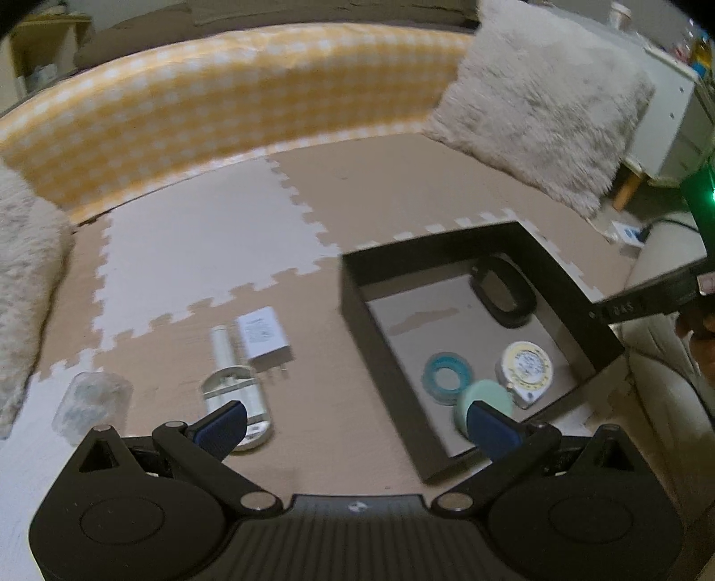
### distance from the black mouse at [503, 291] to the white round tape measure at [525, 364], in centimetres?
7.8 centimeters.

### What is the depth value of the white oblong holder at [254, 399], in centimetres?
23.8 centimeters.

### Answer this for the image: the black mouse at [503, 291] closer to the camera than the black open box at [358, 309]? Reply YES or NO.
NO.

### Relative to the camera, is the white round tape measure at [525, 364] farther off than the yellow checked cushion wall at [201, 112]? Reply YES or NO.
NO.

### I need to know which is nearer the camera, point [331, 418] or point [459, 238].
Point [331, 418].

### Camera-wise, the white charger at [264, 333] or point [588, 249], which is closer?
The white charger at [264, 333].

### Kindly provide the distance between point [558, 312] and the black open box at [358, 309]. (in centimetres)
20.2 centimeters.

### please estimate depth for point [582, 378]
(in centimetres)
27.3 centimeters.

